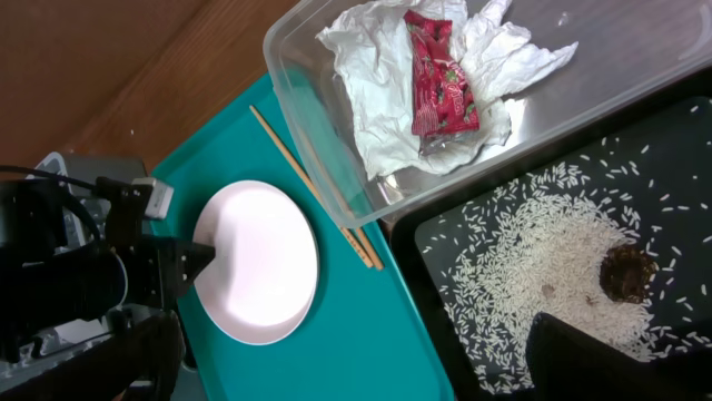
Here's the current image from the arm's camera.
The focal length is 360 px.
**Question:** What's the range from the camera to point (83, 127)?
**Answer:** 599 millimetres.

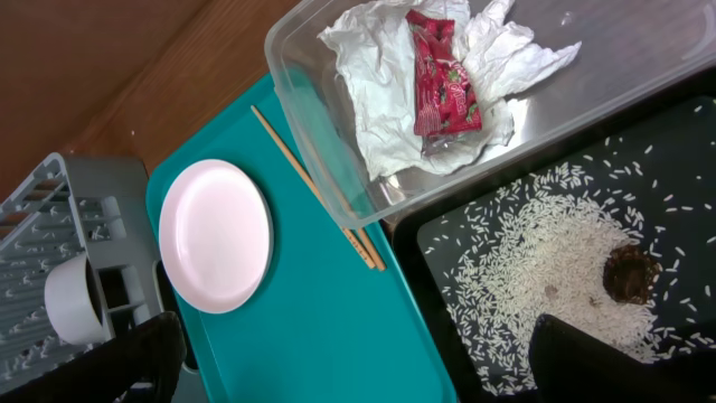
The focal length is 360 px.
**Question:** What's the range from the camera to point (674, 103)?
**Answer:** 261 millimetres.

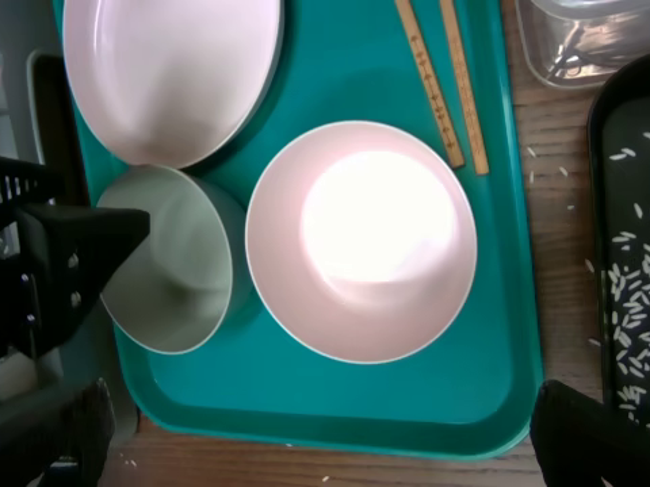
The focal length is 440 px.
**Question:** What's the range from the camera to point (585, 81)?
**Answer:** 203 millimetres.

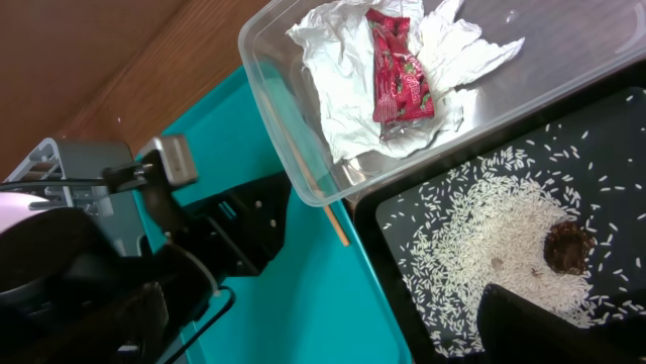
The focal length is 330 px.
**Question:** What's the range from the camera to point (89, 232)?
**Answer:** 173 millimetres.

